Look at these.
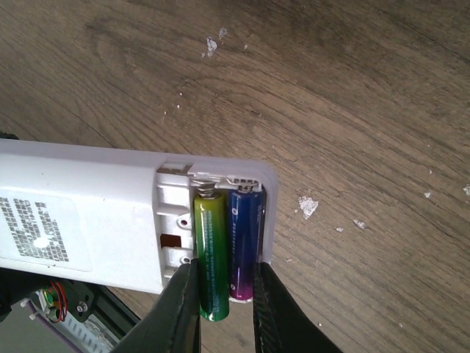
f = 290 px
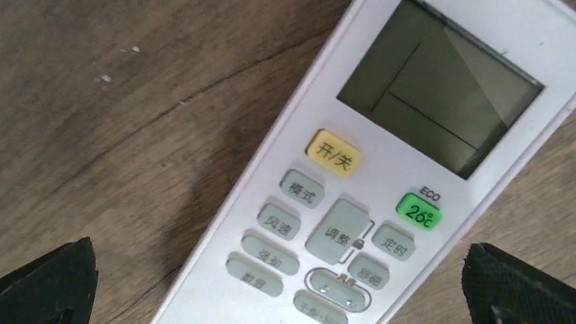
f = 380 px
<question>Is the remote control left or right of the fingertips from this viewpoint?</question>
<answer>Right.</answer>
